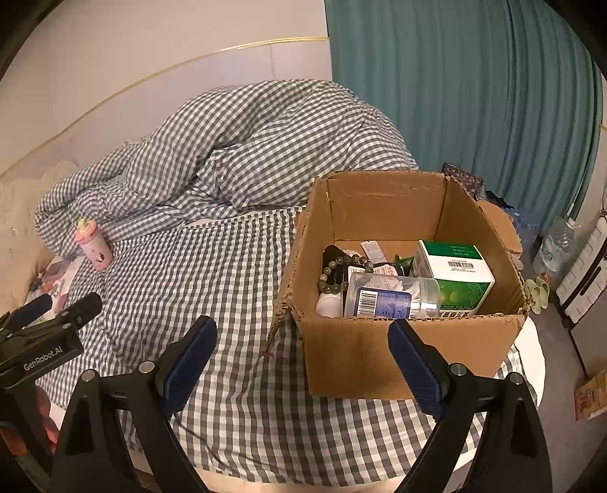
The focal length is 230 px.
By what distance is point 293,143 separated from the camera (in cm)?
49.7

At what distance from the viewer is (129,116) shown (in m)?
0.999

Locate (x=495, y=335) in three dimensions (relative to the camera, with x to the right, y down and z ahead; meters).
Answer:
(0.167, 0.070, 0.144)

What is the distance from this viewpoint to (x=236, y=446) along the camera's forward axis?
0.209 metres

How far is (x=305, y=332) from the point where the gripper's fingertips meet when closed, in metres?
0.057

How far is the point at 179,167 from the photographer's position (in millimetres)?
500

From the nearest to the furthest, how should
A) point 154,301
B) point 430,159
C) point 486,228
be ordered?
point 486,228, point 154,301, point 430,159

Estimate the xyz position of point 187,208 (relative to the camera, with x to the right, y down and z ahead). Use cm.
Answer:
(-32.9, -12.9, 59.6)

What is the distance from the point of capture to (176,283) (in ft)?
1.451

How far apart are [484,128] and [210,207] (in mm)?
2087

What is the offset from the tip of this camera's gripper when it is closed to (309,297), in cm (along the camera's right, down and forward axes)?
(0.6, 1.2, 13.2)

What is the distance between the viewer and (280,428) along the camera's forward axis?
0.725 ft

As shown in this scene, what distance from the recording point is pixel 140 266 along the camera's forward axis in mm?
495

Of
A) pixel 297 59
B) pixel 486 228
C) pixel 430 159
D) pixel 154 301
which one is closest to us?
pixel 486 228

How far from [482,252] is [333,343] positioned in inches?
9.10

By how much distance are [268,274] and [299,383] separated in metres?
0.214

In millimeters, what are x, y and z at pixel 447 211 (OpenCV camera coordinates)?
(253, -75, 353)

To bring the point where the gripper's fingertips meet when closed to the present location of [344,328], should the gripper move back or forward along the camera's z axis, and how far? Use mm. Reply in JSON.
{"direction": "forward", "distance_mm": 42}

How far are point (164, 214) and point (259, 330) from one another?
465mm

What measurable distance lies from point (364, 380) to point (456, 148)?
1989mm

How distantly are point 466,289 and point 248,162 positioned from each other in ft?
1.623

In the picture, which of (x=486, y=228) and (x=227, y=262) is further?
(x=227, y=262)

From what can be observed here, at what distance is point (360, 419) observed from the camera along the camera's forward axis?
0.726 feet

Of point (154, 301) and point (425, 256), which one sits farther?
point (154, 301)

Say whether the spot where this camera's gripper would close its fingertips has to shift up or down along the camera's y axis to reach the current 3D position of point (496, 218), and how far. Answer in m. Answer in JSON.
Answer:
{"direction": "up", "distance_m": 0.083}

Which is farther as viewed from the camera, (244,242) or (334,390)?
(244,242)

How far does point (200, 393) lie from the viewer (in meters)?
0.264
